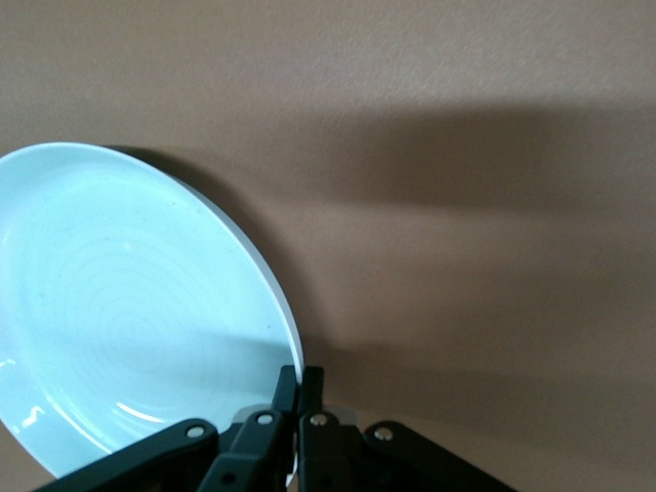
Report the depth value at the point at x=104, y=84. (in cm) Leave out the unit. 15.4
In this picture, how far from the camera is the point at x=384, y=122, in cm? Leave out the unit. 12.9
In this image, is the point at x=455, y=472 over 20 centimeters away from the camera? No.
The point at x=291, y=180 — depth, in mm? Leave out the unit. 144
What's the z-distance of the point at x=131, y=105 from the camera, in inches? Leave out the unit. 6.0
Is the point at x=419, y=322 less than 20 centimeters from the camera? Yes.
